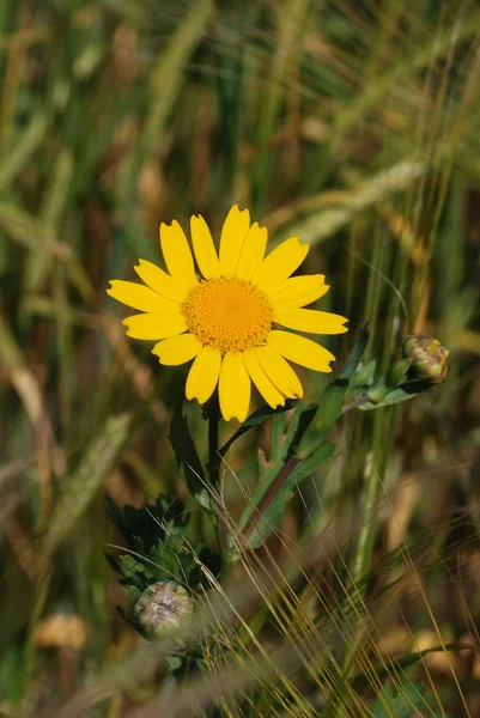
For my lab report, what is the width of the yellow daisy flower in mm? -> ~41 mm
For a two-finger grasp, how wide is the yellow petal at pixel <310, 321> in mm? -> ~4 mm
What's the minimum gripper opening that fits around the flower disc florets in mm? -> ~17 mm
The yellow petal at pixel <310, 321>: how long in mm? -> ~14 mm
